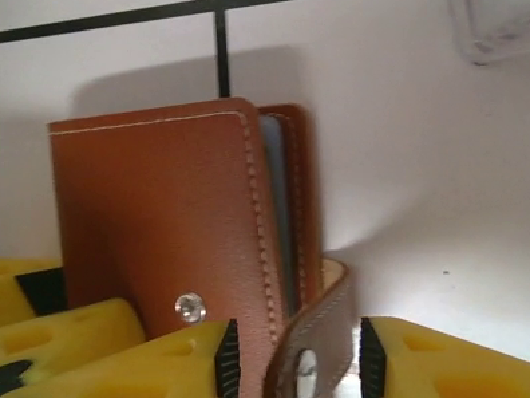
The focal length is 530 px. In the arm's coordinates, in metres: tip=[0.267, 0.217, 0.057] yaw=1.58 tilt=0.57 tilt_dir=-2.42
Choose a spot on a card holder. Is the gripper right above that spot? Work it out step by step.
Card holder: at (167, 212)
Going straight down, the gripper lands at: (346, 300)
Offset right in the image ≈ -0.046 m
Offset up in the image ≈ 0.018 m
Image right, in the arm's axes = (cos(yaw), sin(yaw)) = (cos(1.58), sin(1.58)) = (-0.009, 1.000)
Image up, in the arm's axes = (-sin(yaw), cos(yaw)) = (-1.000, -0.009)
Move = offset right × image right + offset up × image up = -0.046 × (-0.009, 1.000) + 0.018 × (-1.000, -0.009) = (-0.018, -0.046) m
Goal = tip + move = (0.267, 0.217) + (-0.018, -0.046) = (0.249, 0.171) m
Distance to move = √((-0.018)² + (-0.046)²) = 0.049 m
Lined up (within 0.02 m)? 0.049 ≥ 0.02, so no
